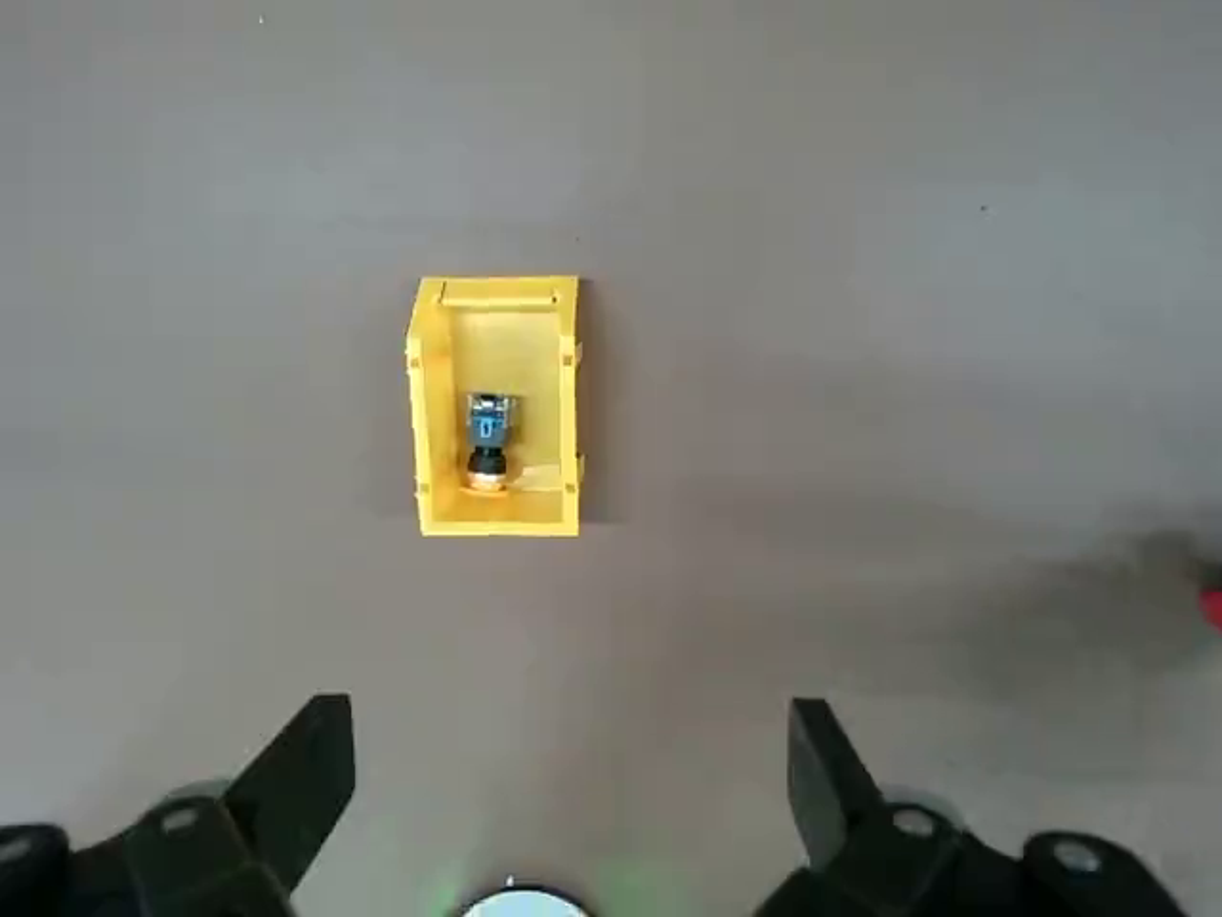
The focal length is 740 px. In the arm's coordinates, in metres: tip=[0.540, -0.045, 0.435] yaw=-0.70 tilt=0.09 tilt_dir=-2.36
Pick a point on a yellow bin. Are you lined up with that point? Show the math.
Yellow bin: at (499, 335)
Going straight down, the gripper lands at: (617, 412)
Gap right in the image ≈ -0.088 m
Gap up in the image ≈ 0.061 m
Image right, in the arm's axes = (cos(yaw), sin(yaw)) = (cos(-0.70), sin(-0.70)) = (0.765, -0.644)
Image up, in the arm's axes = (-sin(yaw), cos(yaw)) = (0.644, 0.765)
Move = gap right × image right + gap up × image up = -0.088 × (0.765, -0.644) + 0.061 × (0.644, 0.765) = (-0.028, 0.103) m
Goal = tip + move = (0.540, -0.045) + (-0.028, 0.103) = (0.512, 0.058) m
Distance to move = √((-0.028)² + 0.103²) = 0.107 m
Lined up (within 0.02 m)? 0.107 ≥ 0.02, so no
